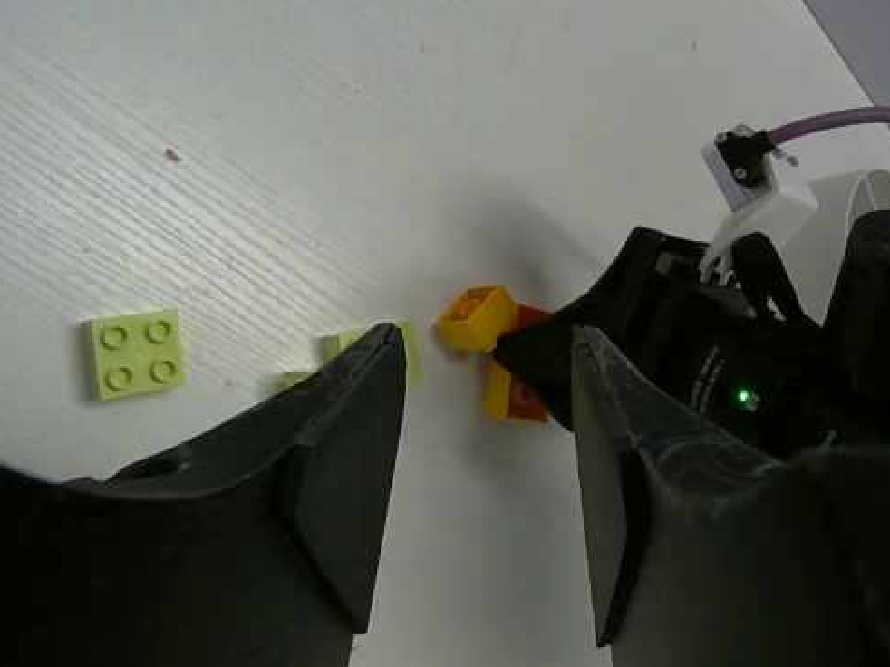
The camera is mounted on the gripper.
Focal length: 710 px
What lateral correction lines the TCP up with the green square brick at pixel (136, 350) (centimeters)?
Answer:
left: 14.3 centimeters
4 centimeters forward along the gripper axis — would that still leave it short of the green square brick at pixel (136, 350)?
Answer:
yep
